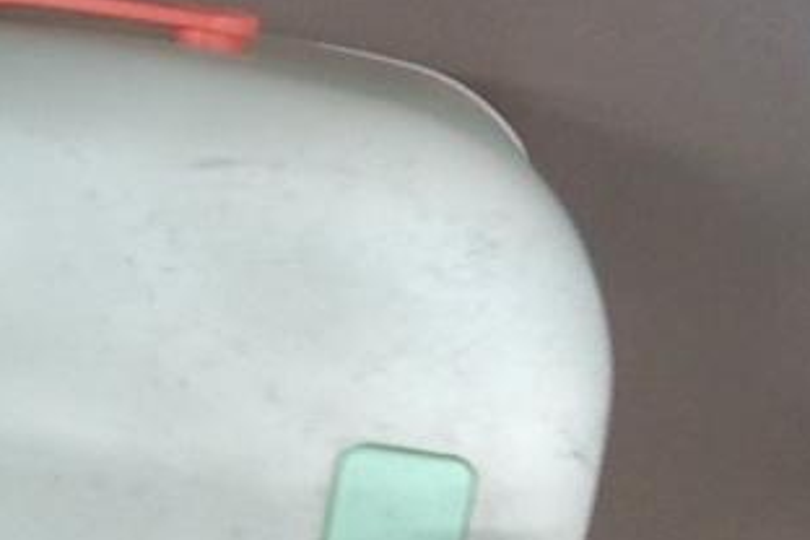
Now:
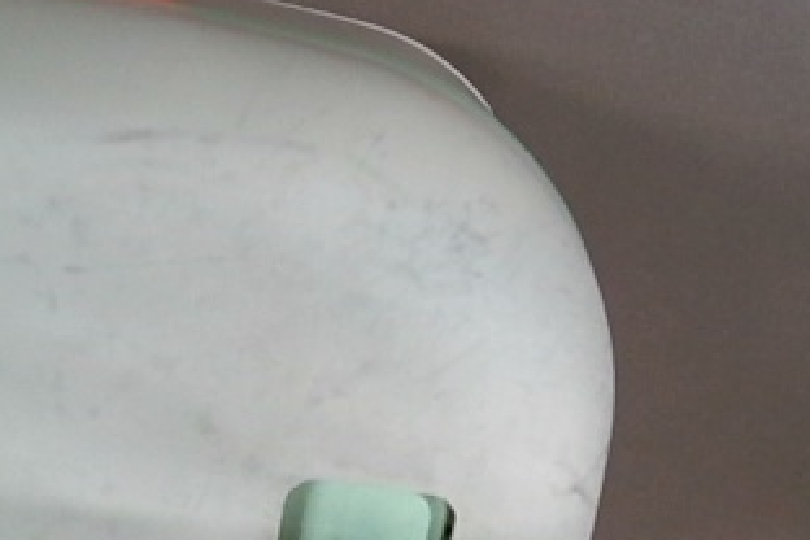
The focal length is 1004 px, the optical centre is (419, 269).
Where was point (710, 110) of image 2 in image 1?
[719, 137]
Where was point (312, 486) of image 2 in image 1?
[357, 447]
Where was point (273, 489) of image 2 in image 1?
[326, 449]
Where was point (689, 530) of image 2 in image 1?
[705, 525]
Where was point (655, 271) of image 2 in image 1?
[670, 284]
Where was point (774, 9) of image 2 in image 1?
[777, 45]
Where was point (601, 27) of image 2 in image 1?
[618, 63]
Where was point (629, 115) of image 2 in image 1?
[645, 142]
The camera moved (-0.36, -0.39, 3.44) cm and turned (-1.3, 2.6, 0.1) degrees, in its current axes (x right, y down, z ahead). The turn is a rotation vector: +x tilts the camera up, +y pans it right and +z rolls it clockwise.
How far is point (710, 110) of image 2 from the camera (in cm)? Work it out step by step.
In image 1: (719, 137)
Lens distortion: small
With the camera's turn undone = (719, 137) rotated by (1.3, -2.6, -0.1) degrees = (671, 115)
Parallax in x = 671 − 710 = -39 px
Pixels from centre = 671 − 419 = 252 px
Depth = (focal length × move right − pixels from centre × move ahead) / parallax = (1004 × (-0.36) − 252 × 3.44) / (-39) = (-361.44 − 866.88) / (-39) = -1228.32 / (-39) = 31.5 cm
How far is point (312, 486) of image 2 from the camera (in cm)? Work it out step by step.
In image 1: (357, 447)
Lens distortion: small
With the camera's turn undone = (357, 447) rotated by (1.3, -2.6, -0.1) degrees = (312, 424)
Parallax in y = 424 − 486 = -62 px
Pixels from centre = 424 − 269 = 155 px
Depth = (focal length × move down − pixels from centre × move ahead) / parallax = (1004 × (-0.39) − 155 × 3.44) / (-62) = (-391.56 − 533.2) / (-62) = -924.76 / (-62) = 14.9 cm
